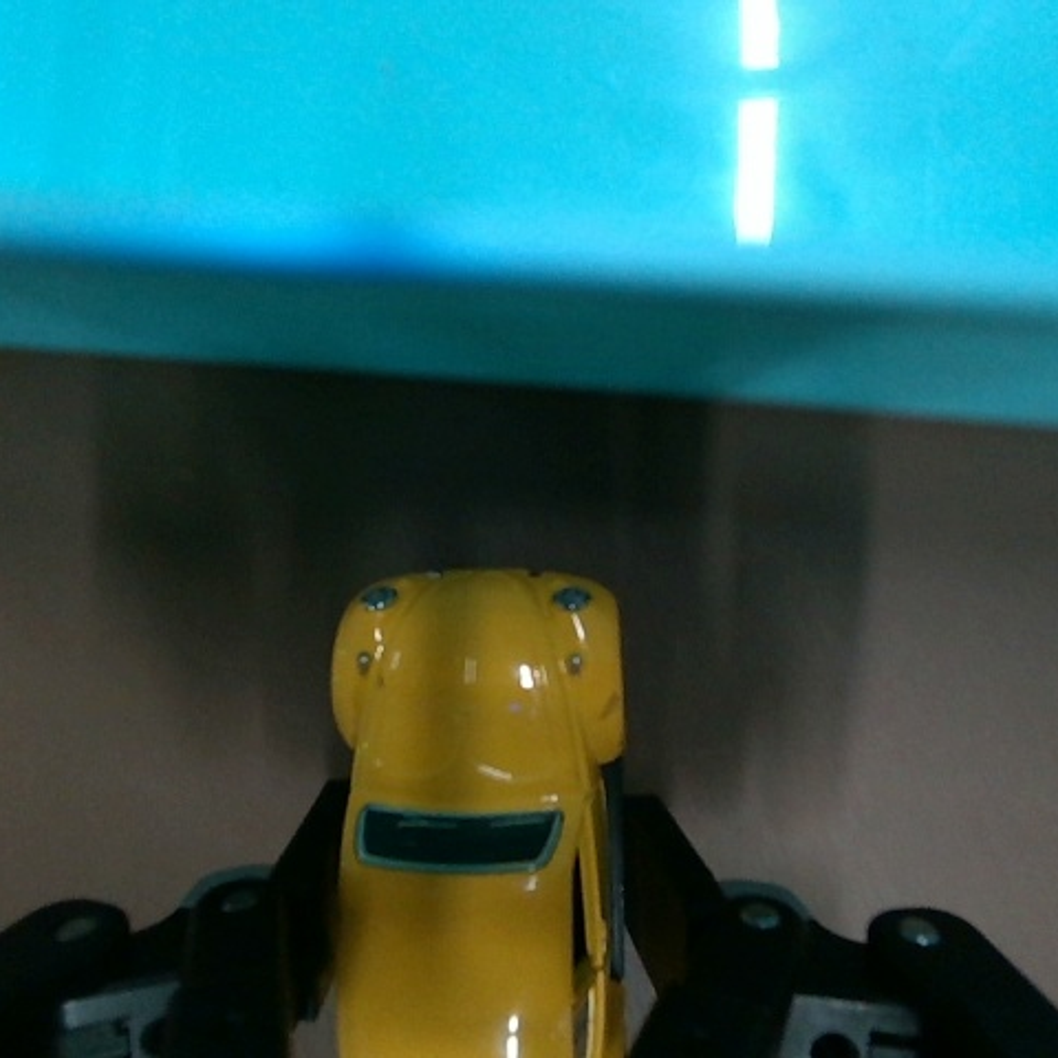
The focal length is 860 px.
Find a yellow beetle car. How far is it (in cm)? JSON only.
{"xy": [479, 677], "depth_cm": 13.1}
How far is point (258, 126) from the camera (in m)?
0.160
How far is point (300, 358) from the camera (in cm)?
14.7
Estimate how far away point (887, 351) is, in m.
0.083
